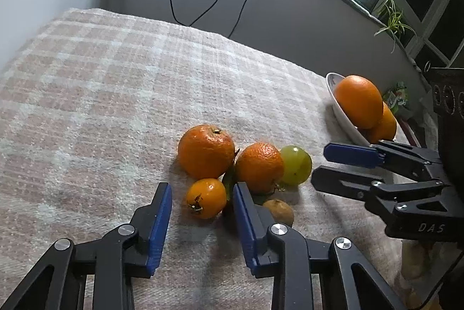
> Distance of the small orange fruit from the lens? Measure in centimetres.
12.1
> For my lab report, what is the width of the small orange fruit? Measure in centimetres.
2.4
